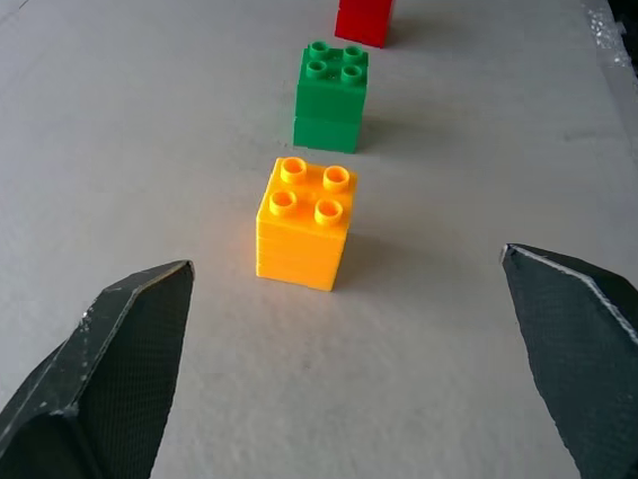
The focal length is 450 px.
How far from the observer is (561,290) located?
8.1cm

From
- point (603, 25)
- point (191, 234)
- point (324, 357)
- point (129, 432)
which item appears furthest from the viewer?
point (603, 25)

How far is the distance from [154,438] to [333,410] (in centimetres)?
8.0

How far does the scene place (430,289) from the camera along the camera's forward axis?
17.5 cm

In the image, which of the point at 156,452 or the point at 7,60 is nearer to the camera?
the point at 156,452

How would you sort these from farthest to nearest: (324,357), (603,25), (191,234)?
(603,25)
(191,234)
(324,357)

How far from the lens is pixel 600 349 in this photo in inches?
2.76

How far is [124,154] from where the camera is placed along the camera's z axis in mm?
204

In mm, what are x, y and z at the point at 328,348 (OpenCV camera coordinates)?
(3, 39, 159)

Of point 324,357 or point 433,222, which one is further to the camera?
point 433,222

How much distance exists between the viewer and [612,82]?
10.81 inches

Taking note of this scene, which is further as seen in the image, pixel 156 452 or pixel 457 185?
pixel 457 185

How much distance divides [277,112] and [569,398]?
191 mm

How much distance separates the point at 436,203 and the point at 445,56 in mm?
122

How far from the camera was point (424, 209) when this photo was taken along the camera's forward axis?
19.9 centimetres

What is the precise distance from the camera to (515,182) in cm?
21.5

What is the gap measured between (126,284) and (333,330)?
96 mm

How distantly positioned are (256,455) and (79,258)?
0.334 ft

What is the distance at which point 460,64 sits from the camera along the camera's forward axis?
271mm

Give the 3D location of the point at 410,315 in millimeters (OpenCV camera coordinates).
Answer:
(35, 29, 169)

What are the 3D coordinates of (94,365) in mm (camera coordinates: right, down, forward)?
(-31, 18, 60)

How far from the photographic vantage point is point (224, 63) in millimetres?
251

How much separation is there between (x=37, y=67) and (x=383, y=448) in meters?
0.256
